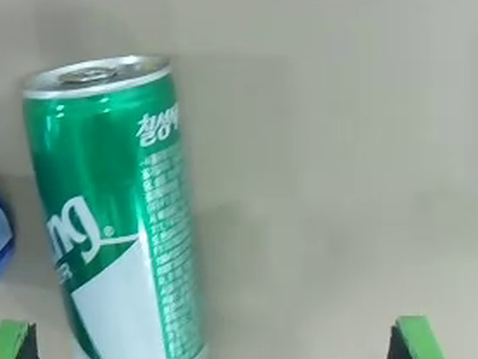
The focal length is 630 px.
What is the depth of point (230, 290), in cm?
25.2
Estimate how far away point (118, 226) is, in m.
0.20
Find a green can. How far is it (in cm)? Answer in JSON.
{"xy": [100, 116], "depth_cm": 18.8}
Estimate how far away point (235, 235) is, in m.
0.24
